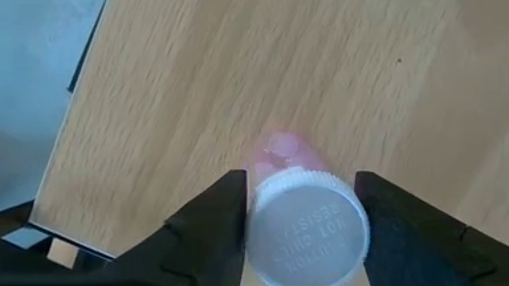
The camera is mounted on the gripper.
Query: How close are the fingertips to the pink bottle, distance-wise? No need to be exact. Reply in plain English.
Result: Right now, the pink bottle is 2 cm from the gripper tips.
